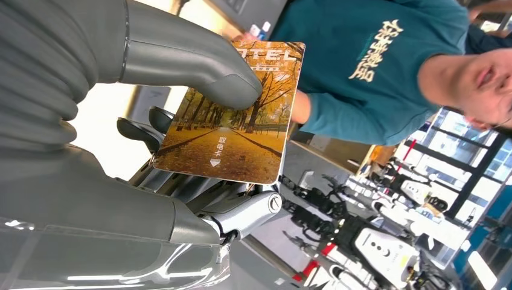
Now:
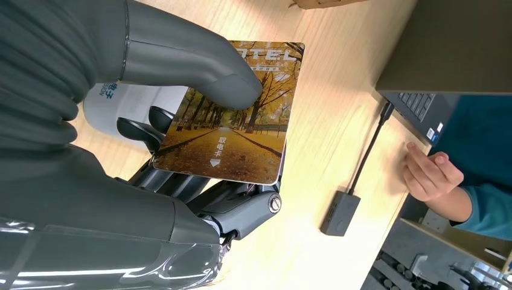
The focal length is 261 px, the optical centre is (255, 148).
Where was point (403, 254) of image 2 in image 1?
[293, 170]
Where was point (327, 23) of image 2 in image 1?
out of view
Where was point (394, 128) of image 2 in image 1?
[208, 16]
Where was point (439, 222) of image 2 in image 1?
[323, 141]
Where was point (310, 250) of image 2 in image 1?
[117, 139]
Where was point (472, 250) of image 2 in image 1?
[340, 162]
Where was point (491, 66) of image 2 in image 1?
out of view
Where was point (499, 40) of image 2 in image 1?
out of view
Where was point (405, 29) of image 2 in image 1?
out of view
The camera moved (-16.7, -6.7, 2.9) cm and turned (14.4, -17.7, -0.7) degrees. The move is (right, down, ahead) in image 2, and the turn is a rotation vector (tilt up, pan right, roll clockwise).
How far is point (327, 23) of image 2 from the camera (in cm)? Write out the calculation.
Match in image 1: out of view, so can't triangulate
Depth by eye ≈ 28.9 cm
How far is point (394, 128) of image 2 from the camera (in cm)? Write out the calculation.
Match in image 1: (208, 16)
Lens distortion: small
With the camera's turn undone = (208, 16) rotated by (-14.4, 17.7, 0.7) degrees = (291, 91)
Parallax in x = 291 − 394 = -103 px
Pixels from centre = 291 − 255 = 36 px
Depth = (focal length × move right − pixels from centre × move ahead) ÷ parallax = (261 × (-16.7) − 36 × 2.9) ÷ (-103) = (-4358.7 − 104.4) ÷ (-103) = -4463.1 ÷ (-103) = 43.3 cm
